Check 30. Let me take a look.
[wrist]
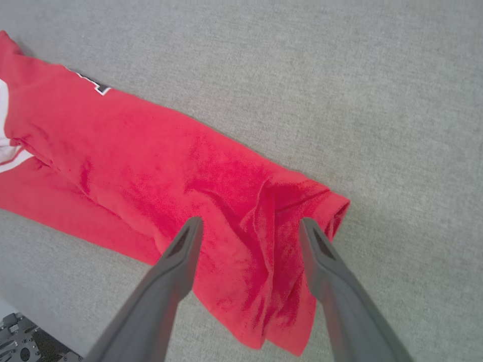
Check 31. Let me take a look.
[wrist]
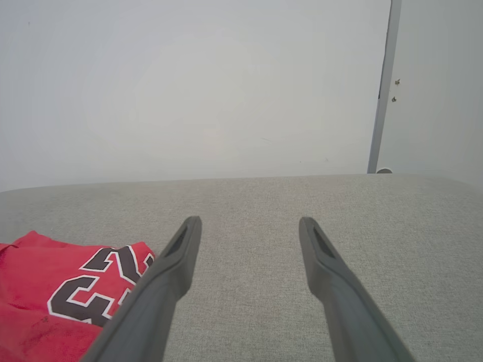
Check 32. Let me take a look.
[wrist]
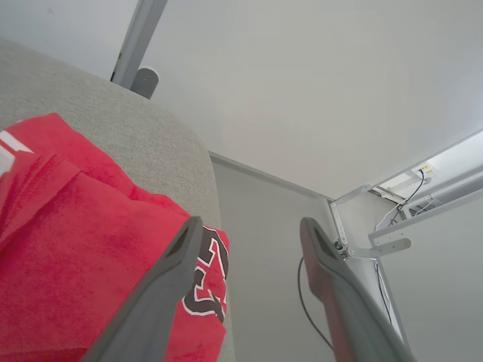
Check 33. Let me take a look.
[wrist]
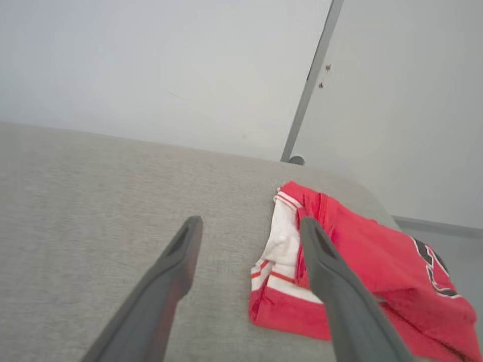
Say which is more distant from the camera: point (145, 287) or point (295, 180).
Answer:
My answer is point (295, 180).
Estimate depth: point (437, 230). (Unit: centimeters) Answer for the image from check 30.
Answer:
The camera is 15.9 centimeters from point (437, 230).
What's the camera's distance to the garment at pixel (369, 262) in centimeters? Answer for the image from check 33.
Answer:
The camera is 18.0 centimeters from the garment at pixel (369, 262).
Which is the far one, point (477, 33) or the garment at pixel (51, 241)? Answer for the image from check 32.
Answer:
That would be point (477, 33).
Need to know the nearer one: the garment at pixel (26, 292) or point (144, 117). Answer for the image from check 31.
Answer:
The garment at pixel (26, 292) is nearer the lens.
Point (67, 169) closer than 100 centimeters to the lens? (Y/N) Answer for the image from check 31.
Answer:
Y
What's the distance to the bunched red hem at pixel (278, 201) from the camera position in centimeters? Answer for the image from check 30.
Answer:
Close to 17.1 centimeters.
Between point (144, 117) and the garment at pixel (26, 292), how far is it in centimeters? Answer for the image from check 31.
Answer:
My estimate is 50.1 centimeters.
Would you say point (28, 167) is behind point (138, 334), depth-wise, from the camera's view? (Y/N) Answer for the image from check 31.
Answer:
Y
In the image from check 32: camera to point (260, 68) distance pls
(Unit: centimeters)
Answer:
Roughly 52.1 centimeters.
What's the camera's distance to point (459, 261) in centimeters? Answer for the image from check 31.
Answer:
23.8 centimeters.
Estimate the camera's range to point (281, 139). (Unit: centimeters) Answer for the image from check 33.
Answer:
Looks like 56.1 centimeters.
